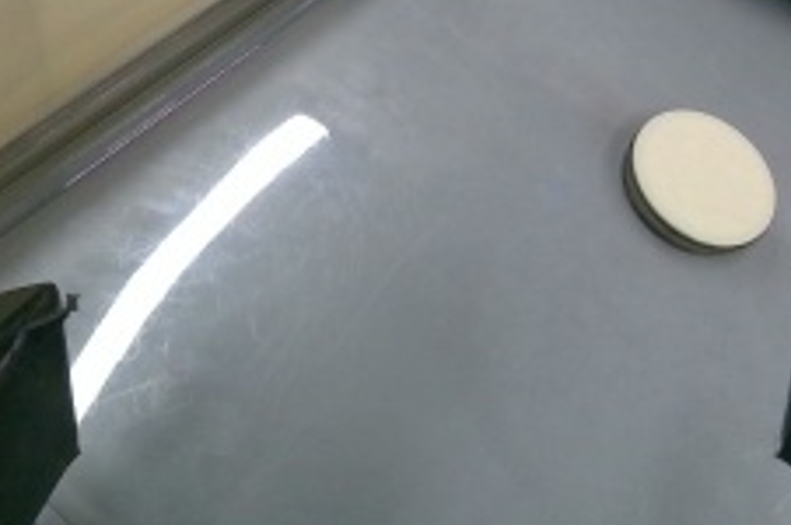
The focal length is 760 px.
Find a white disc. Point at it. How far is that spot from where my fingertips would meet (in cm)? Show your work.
Where the fingertips would meet: pixel (419, 313), depth ≈ 11.4 cm
White disc: pixel (701, 176), depth ≈ 17.2 cm
Forward = object depth - fingertip depth = 17.2 - 11.4 = 5.8 cm
Right of the fingertips ≈ 6.9 cm
Down from the fingertips ≈ -2.7 cm
Distance = √(forward² + right² + down²) = √(5.8² + 6.9² + (-2.7)²) = 9.4 cm
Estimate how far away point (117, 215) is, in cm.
14.4
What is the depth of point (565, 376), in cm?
15.0
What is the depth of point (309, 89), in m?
0.165
